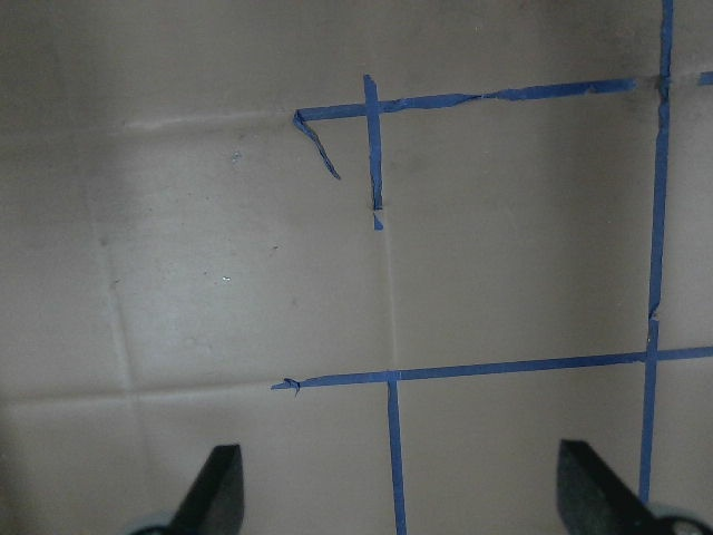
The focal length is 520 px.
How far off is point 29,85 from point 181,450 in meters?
0.353

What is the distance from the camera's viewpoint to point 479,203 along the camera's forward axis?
0.444 meters

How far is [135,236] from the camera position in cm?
45.5

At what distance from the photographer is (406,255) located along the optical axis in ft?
1.494

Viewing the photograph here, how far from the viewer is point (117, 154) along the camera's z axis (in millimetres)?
438

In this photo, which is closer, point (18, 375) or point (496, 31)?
point (496, 31)

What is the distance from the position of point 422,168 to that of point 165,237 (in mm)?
231

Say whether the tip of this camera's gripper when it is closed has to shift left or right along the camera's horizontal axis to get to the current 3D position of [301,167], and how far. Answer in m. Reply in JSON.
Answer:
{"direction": "left", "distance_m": 0.060}

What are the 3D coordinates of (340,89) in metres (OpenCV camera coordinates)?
(-0.015, -0.145, 0.424)

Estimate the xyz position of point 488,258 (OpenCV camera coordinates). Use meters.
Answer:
(0.114, -0.008, 0.455)

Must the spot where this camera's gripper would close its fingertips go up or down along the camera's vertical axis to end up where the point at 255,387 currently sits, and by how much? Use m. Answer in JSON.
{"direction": "down", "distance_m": 0.055}

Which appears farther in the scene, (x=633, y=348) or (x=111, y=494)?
(x=111, y=494)

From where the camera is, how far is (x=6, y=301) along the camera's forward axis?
0.471 metres

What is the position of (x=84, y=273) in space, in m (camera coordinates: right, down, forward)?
(-0.246, 0.005, 0.463)

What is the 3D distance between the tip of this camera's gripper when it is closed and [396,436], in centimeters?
35.4

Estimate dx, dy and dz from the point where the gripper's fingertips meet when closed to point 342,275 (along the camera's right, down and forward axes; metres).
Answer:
(-0.026, -0.050, 0.300)

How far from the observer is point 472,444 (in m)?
0.498

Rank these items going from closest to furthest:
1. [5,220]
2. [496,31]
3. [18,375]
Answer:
[496,31], [5,220], [18,375]

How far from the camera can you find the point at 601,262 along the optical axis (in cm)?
45.4

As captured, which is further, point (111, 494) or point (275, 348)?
point (111, 494)

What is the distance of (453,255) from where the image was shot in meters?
0.455

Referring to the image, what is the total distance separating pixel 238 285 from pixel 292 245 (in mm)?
61

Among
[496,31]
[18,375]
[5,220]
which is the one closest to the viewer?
[496,31]

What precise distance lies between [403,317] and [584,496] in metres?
0.341

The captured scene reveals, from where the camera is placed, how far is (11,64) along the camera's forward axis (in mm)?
422

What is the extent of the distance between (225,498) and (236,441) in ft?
1.309

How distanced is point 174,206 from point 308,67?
0.164m
